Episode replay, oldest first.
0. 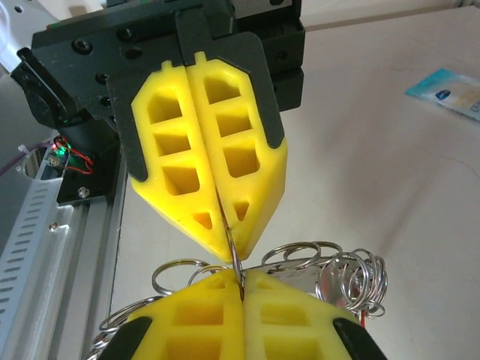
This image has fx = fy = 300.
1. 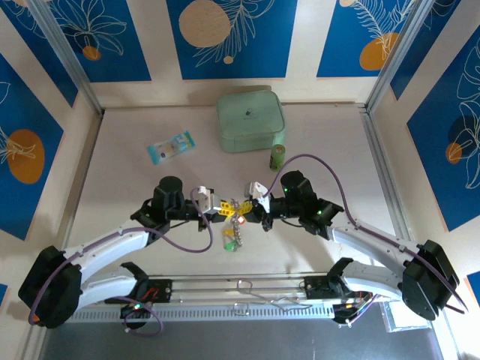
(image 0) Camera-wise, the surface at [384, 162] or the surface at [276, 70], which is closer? The surface at [276, 70].
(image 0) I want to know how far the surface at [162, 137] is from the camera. Around 9.4 cm.
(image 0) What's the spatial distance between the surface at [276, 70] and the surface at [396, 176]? Around 26.6 cm.
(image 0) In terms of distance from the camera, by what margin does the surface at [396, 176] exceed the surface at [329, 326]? Around 28.2 cm.
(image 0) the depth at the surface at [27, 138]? Around 44.4 cm.
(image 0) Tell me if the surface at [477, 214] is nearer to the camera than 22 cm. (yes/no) No.
